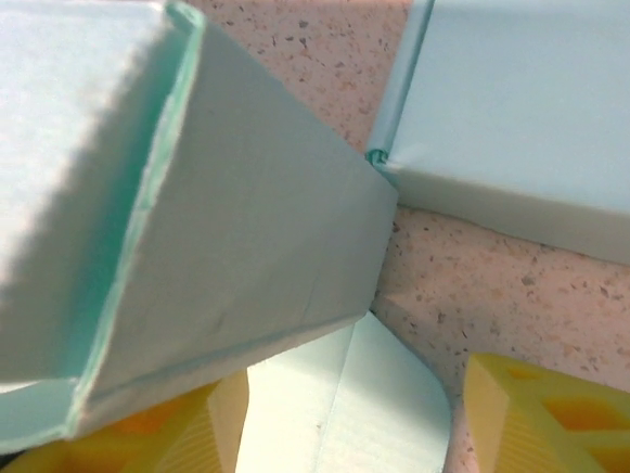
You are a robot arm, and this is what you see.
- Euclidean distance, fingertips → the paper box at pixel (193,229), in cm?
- 5.6 centimeters.
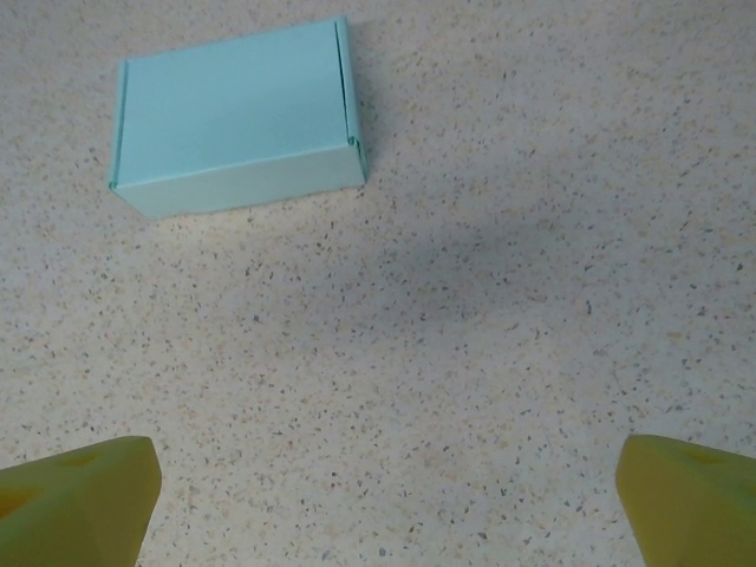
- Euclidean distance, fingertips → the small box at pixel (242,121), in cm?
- 24.1 centimeters.
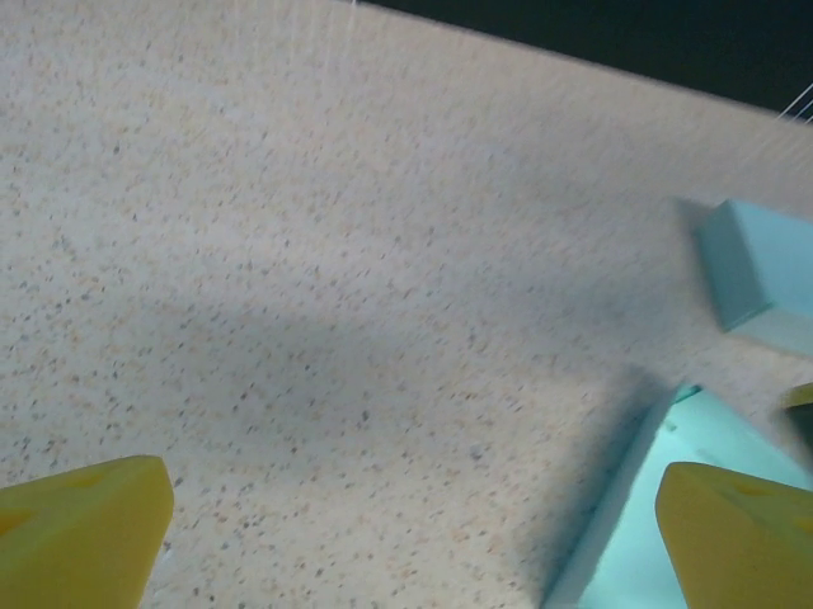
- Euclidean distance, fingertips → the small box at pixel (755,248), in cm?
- 37.7 centimeters.
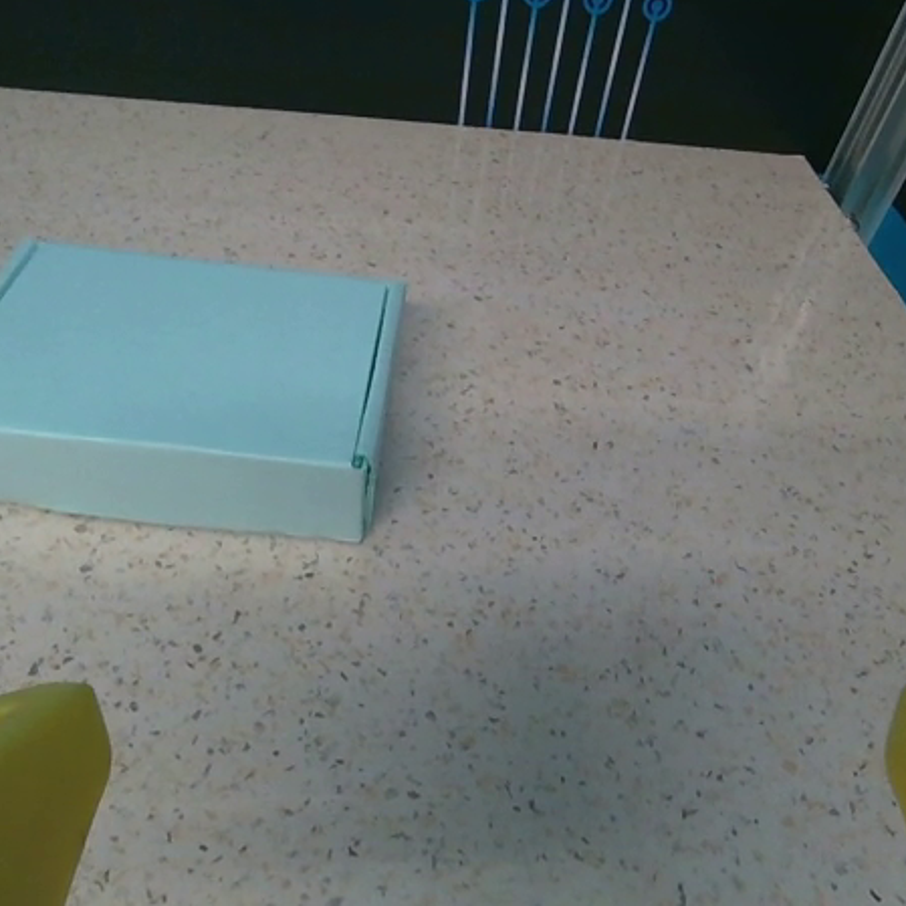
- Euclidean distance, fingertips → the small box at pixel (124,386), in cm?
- 22.0 centimeters.
